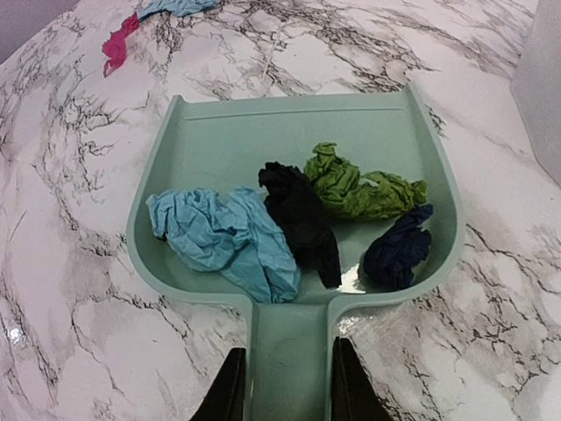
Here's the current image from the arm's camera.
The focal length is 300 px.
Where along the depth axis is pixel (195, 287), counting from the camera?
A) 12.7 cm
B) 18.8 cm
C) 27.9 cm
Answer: A
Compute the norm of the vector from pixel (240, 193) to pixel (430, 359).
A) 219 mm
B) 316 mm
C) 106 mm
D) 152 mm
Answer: C
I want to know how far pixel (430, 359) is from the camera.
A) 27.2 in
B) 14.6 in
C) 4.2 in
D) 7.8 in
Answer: C
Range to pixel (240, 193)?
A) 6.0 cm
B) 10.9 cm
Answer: B
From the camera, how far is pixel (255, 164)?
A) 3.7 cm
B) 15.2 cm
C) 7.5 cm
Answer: B
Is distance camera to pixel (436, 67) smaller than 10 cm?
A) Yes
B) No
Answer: B
